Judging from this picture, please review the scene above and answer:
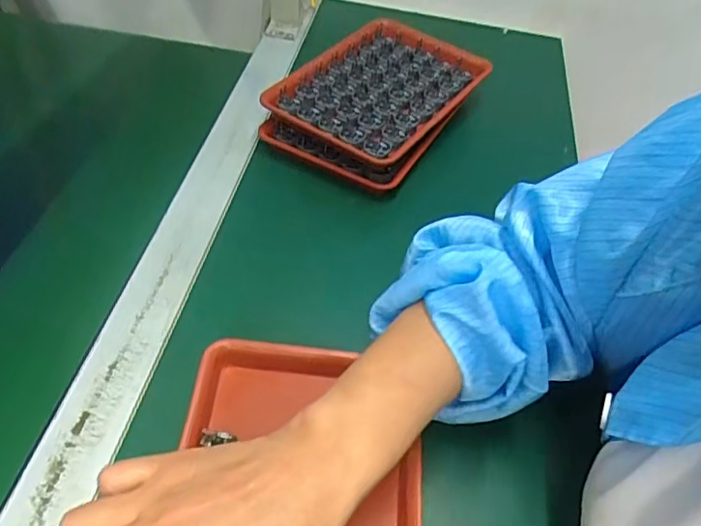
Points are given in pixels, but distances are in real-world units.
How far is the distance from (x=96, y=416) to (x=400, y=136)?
0.367 metres

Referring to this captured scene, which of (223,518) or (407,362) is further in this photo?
(407,362)

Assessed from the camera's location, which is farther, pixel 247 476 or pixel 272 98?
pixel 272 98

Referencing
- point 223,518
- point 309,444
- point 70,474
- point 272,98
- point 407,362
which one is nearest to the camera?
point 223,518

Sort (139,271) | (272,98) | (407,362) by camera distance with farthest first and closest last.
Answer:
(272,98) > (139,271) > (407,362)

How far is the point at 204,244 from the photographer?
21.75 inches

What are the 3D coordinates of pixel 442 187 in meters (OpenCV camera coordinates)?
(0.123, -0.101, 0.767)

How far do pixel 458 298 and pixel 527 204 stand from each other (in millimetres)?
69

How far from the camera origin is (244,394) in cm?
43.5

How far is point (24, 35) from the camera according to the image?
34.59 inches

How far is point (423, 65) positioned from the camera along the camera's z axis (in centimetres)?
65.1

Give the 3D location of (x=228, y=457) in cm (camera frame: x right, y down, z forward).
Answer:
(-6.1, 9.7, 28.6)

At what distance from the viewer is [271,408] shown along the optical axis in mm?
439

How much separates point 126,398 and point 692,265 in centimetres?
36.2

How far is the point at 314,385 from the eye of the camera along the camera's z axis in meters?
0.432

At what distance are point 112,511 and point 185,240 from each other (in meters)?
0.296

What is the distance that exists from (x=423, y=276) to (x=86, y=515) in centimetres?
21.9

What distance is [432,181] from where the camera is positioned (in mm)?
731

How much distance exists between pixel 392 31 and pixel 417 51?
0.052m

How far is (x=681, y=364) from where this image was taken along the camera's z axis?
0.271 metres

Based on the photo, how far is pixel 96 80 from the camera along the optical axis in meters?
0.917

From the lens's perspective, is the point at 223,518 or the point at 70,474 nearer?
the point at 223,518

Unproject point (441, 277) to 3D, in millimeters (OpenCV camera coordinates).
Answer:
(55, 8, 345)
